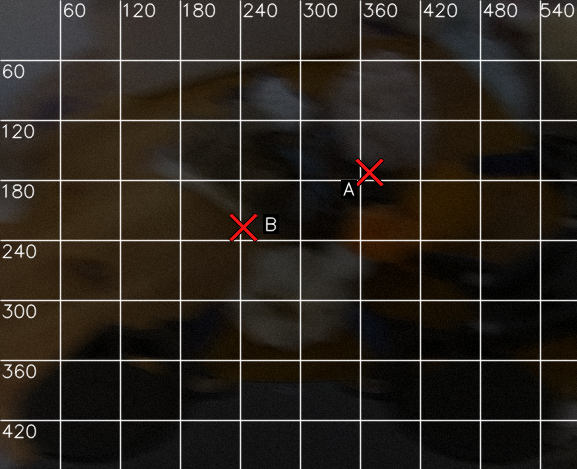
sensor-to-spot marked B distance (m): 0.194
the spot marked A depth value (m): 0.177
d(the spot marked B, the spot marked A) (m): 0.095
